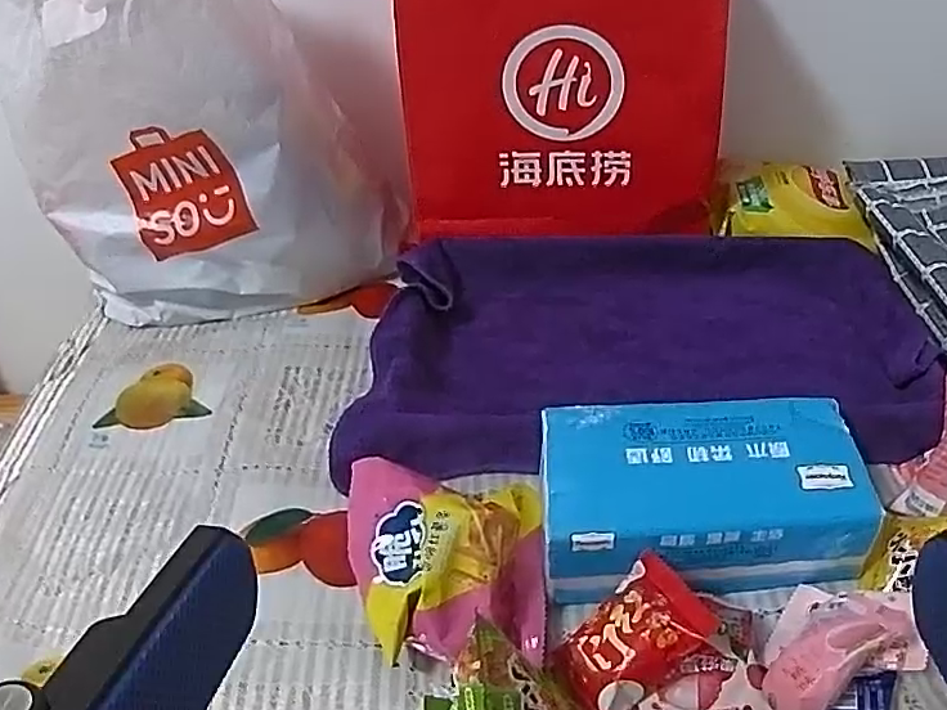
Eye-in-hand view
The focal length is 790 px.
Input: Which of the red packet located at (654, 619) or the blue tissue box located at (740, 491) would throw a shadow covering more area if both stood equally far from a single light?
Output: The blue tissue box.
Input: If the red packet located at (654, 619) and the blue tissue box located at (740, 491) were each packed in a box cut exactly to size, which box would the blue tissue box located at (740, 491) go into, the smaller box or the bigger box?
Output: The bigger box.
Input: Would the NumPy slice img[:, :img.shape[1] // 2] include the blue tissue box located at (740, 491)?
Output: No.
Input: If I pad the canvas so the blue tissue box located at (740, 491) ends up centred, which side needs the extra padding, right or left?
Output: Right.
